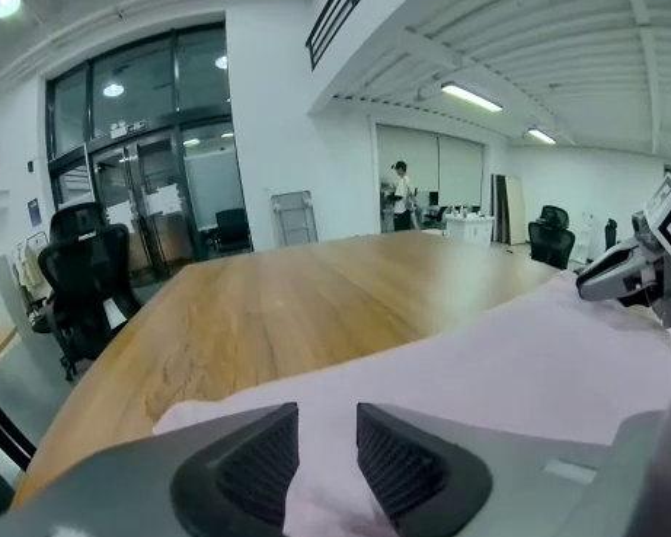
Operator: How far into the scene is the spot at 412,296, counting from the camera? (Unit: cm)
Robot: 36.5 centimetres
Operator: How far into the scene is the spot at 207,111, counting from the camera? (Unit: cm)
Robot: 296.0 centimetres
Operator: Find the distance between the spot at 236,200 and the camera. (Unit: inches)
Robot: 140.9 inches
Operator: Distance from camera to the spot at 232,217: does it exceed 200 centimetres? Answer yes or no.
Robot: yes
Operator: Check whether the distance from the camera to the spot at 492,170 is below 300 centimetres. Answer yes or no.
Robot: no
